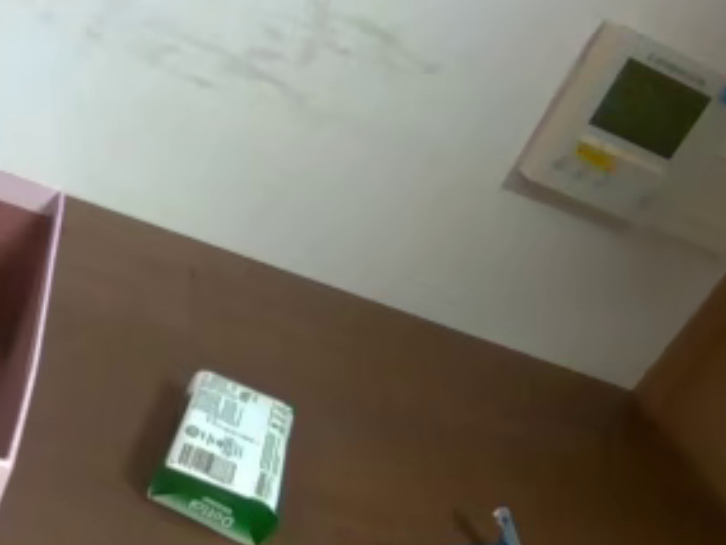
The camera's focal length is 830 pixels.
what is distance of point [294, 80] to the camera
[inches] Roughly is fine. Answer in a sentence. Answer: The z-distance from the camera to point [294, 80] is 23in.
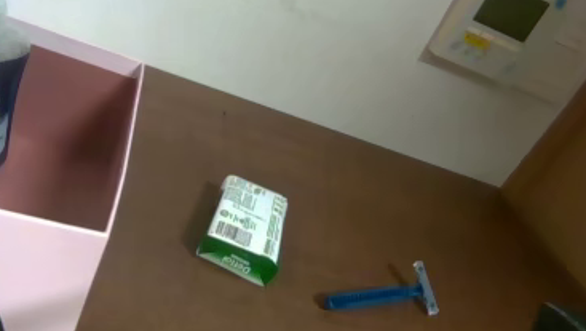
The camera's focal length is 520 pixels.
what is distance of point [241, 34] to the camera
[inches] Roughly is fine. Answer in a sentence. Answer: The z-distance from the camera to point [241, 34] is 23in.
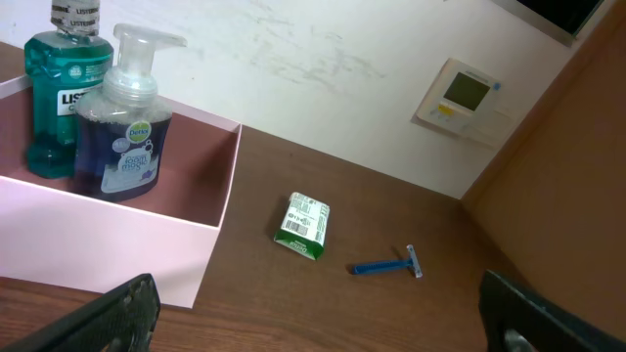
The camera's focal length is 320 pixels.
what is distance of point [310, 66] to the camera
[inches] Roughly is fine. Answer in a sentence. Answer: The z-distance from the camera to point [310, 66] is 22in.
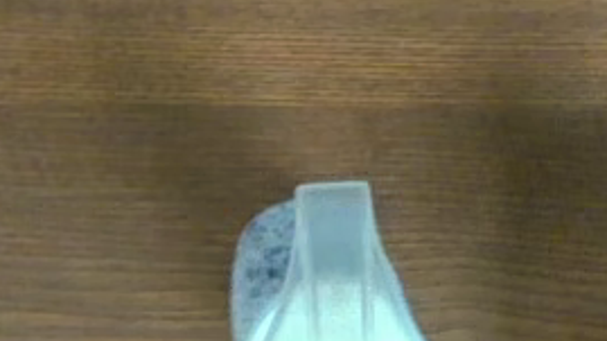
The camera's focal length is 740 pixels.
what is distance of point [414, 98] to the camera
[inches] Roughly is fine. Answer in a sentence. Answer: The z-distance from the camera to point [414, 98] is 12in.
